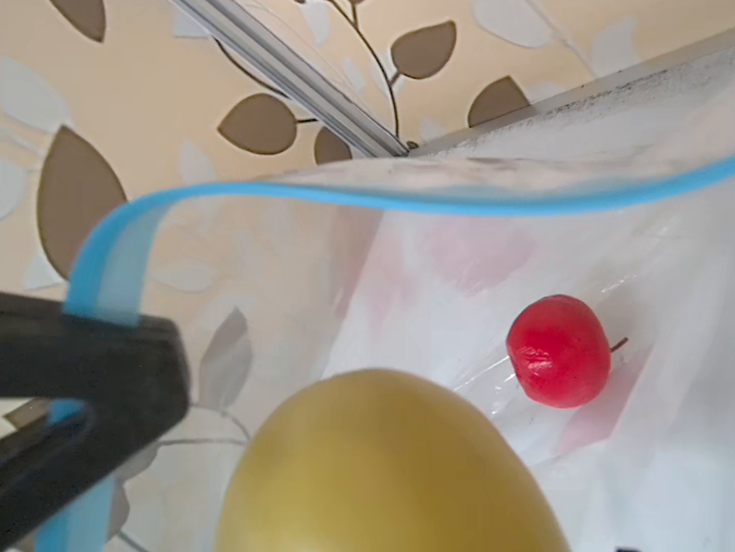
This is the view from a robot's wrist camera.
Please work out how wide the red tomato seen at [557, 350] is. I need it in cm.
6.5cm
